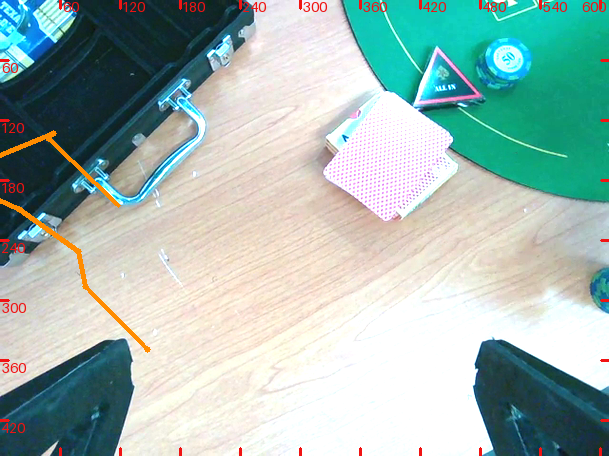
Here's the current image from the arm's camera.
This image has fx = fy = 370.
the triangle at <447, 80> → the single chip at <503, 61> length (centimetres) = 5.1
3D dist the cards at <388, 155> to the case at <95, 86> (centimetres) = 25.9
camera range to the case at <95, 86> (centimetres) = 32.2
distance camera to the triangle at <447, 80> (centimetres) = 32.5
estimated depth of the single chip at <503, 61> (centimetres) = 32.1
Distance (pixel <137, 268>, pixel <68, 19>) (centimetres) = 22.8
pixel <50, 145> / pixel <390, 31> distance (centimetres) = 31.4
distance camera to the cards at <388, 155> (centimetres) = 29.1
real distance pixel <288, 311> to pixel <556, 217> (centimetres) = 24.3
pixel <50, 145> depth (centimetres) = 30.4
